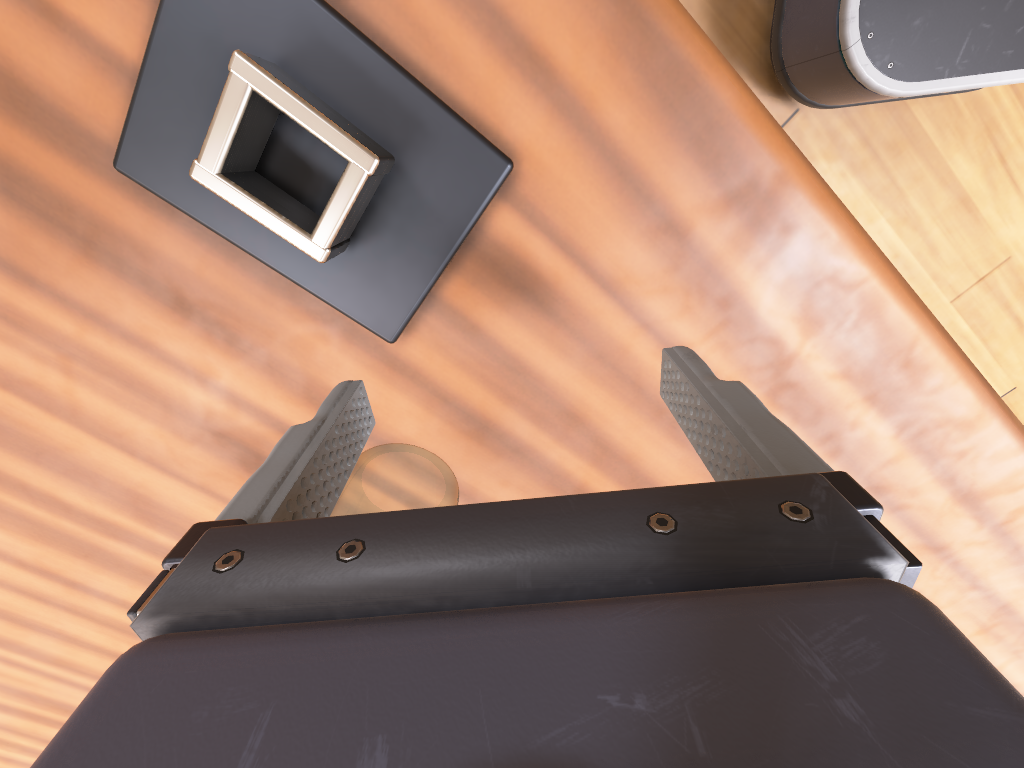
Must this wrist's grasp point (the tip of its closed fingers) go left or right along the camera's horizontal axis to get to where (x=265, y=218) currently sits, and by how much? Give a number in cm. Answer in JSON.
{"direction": "left", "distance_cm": 9.0}

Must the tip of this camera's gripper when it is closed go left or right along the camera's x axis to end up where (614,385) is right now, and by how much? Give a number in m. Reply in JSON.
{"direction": "right", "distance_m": 0.054}

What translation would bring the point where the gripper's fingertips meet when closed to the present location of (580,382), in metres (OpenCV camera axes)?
(0.036, -0.002, 0.065)

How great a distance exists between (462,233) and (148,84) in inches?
4.92

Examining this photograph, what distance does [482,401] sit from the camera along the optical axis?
0.767ft

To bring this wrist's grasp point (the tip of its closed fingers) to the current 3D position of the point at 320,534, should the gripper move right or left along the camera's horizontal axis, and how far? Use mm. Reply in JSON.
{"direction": "left", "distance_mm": 34}

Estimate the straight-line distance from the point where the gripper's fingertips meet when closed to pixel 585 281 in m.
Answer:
0.072

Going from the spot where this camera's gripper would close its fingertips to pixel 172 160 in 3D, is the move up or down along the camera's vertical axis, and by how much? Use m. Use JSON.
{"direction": "up", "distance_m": 0.090}

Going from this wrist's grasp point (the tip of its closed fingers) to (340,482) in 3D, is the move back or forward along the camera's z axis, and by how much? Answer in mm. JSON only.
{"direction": "back", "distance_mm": 29}

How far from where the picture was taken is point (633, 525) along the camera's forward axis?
0.069 meters

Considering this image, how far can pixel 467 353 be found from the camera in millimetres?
220

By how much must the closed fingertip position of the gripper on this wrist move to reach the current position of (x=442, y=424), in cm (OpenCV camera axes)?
(-3.9, 2.1, 7.7)

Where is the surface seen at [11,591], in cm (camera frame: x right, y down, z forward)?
(-35.2, 14.6, 30.4)

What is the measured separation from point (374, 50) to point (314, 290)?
0.097m

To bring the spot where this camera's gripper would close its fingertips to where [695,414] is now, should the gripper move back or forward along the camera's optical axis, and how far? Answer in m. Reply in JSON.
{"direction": "back", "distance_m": 0.035}

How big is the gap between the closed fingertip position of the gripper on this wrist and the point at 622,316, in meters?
0.080

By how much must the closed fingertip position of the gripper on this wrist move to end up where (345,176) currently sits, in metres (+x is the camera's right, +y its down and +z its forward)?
(-0.059, -0.074, -0.013)

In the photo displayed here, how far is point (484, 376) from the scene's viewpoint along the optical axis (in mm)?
227

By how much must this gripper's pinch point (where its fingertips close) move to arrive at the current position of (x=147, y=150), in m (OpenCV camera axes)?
(-0.144, -0.093, 0.006)

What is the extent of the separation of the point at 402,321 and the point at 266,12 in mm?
118
